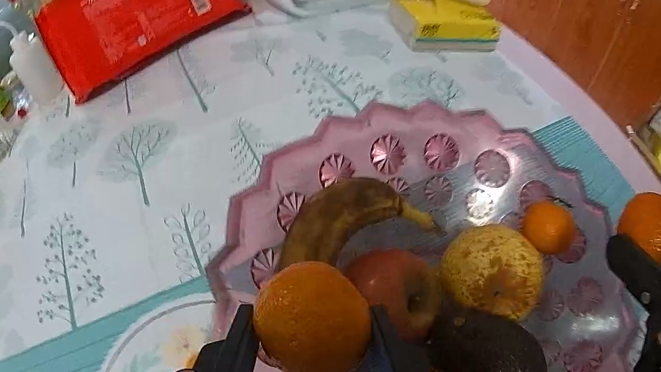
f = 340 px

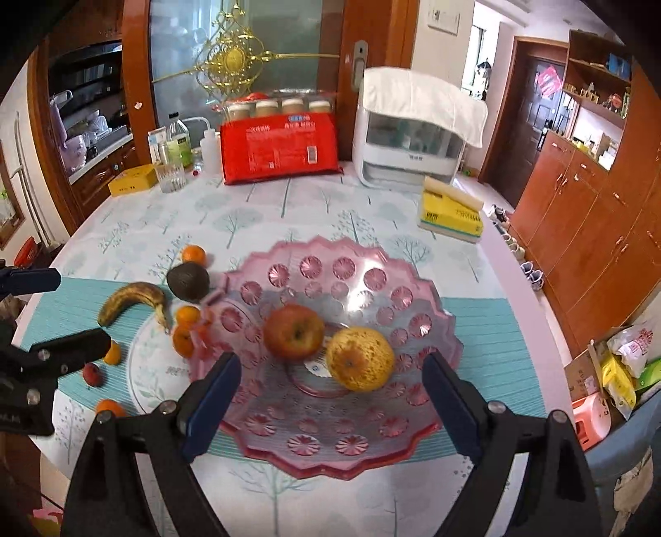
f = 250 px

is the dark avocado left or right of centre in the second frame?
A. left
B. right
A

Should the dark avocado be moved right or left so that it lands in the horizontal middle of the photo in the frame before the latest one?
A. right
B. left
B

